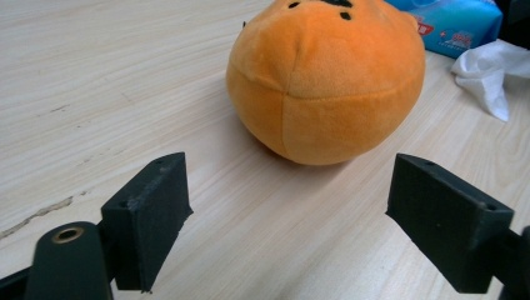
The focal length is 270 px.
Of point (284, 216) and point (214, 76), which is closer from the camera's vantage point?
point (284, 216)

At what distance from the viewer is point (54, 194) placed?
0.158 metres

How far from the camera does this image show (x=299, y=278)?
0.148 metres

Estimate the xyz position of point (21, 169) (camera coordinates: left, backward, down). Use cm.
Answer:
(14.9, -16.5, 1.2)

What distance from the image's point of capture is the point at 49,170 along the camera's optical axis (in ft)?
0.550

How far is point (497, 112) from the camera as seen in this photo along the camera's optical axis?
28.6cm

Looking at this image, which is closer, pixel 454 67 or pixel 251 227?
pixel 251 227

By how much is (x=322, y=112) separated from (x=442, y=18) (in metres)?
0.318

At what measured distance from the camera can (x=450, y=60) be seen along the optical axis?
0.359 metres

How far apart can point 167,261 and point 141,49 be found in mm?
216

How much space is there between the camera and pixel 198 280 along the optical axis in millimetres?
140

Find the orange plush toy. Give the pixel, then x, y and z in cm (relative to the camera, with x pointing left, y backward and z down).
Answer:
(324, 80), at (-2.8, -12.7, -3.3)

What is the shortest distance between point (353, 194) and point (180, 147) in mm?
127

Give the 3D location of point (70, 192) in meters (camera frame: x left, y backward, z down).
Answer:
(0.116, -0.160, 0.025)

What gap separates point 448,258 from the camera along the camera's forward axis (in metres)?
0.071

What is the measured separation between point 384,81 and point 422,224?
2.97 inches

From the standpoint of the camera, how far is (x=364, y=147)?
15.4 centimetres
